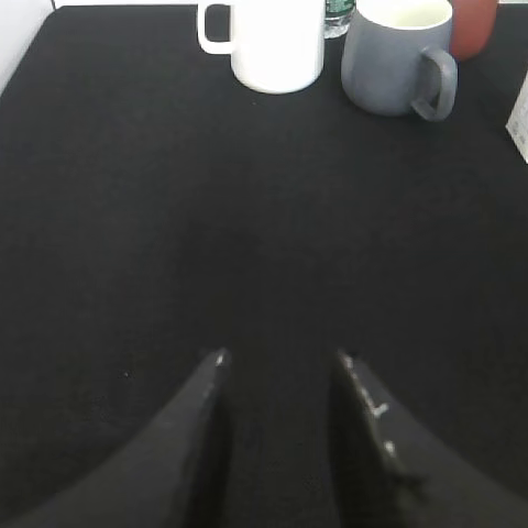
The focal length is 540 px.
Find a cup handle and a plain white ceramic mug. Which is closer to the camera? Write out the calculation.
Cup handle: pixel (447, 66), depth ≈ 41.2 cm
Plain white ceramic mug: pixel (275, 44), depth ≈ 46.5 cm
Comparison: 41.2 < 46.5
Answer: cup handle
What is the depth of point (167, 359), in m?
0.318
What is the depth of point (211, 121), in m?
0.470
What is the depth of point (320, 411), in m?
0.297
